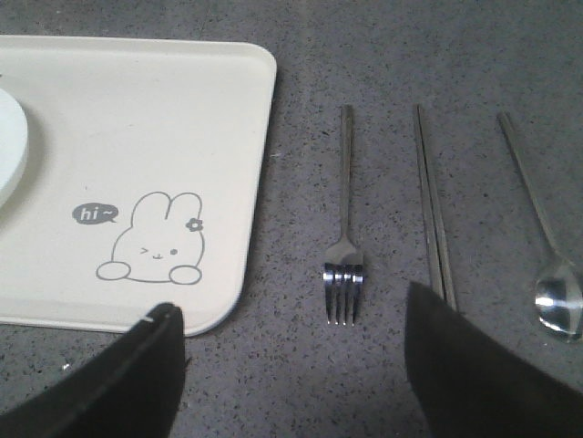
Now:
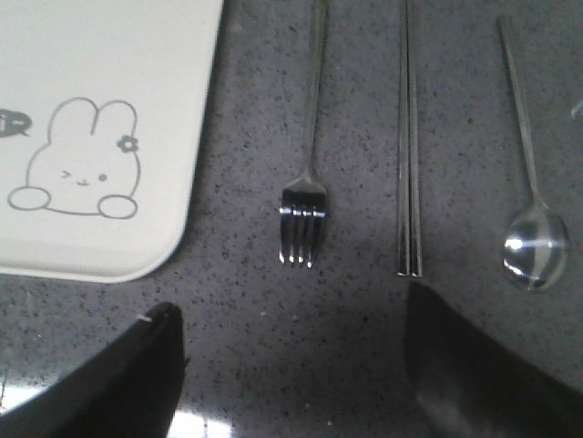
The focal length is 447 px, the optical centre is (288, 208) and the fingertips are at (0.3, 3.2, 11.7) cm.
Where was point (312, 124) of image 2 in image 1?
[346, 201]
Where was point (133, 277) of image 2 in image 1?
[195, 333]
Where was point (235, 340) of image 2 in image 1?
[289, 392]
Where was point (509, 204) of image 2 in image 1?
[534, 264]
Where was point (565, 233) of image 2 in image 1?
out of view
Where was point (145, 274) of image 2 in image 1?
[206, 330]
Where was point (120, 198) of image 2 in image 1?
[188, 268]
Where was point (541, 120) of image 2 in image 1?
[550, 192]
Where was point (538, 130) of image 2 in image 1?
[550, 200]
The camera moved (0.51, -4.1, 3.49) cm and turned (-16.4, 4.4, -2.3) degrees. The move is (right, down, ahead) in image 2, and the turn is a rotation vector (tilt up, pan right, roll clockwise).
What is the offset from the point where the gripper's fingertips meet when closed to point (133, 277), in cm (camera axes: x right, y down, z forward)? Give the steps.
Same point in image 1: (195, 333)
Lens distortion: small
Corrected for the turn = (195, 333) rotated by (16.4, -4.4, 2.3) degrees = (160, 199)
Shift in y = 199 - 277 = -78 px
Pixels from centre = 199 - 208 = -9 px
Depth = (focal length × move down - pixels from centre × move ahead) / shift = (447 × (-4.1) - (-9) × 3.49) / (-78) = (-1832.7 - (-31.41)) / (-78) = -1801.29 / (-78) = 23.1 cm
Right of the camera = (x - centre x) × depth / focal length = (133 - 288) × 23.1 / 447 = -8.0 cm
Down from the camera = (y - centre y) × depth / focal length = (277 - 208) × 23.1 / 447 = 3.6 cm
Offset = (right, down, depth) - fingertips = (-8.0, 3.6, 23.1) - (0.3, 3.2, 11.7) = (-8.3, 0.4, 11.4) cm
Between the fingers? no
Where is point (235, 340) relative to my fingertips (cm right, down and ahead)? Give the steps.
Same point in image 1: (289, 392)
Lens distortion: small
Corrected for the turn = (289, 392) rotated by (16.4, -4.4, 2.3) degrees = (251, 254)
Shift in y = 254 - 340 = -86 px
Pixels from centre = 254 - 208 = 46 px
Depth = (focal length × move down - pixels from centre × move ahead) / shift = (447 × (-4.1) - 46 × 3.49) / (-86) = (-1832.7 - 160.54) / (-86) = -1993.24 / (-86) = 23.2 cm
Right of the camera = (x - centre x) × depth / focal length = (235 - 288) × 23.2 / 447 = -2.8 cm
Down from the camera = (y - centre y) × depth / focal length = (340 - 208) × 23.2 / 447 = 6.9 cm
Offset = (right, down, depth) - fingertips = (-2.8, 6.9, 23.2) - (0.3, 3.2, 11.7) = (-3.1, 3.7, 11.5) cm
Between the fingers? no
